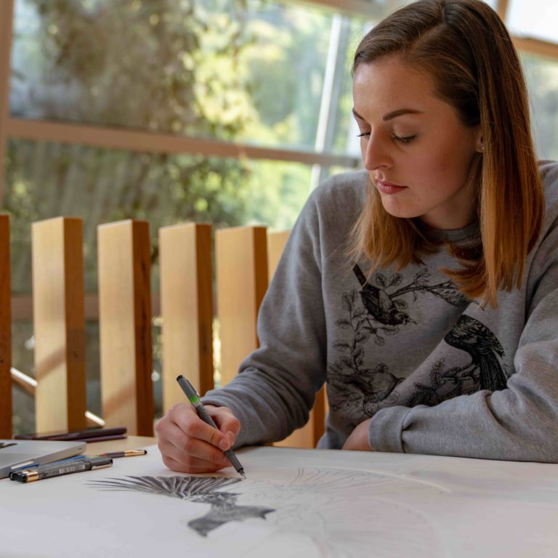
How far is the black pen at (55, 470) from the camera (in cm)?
107.3
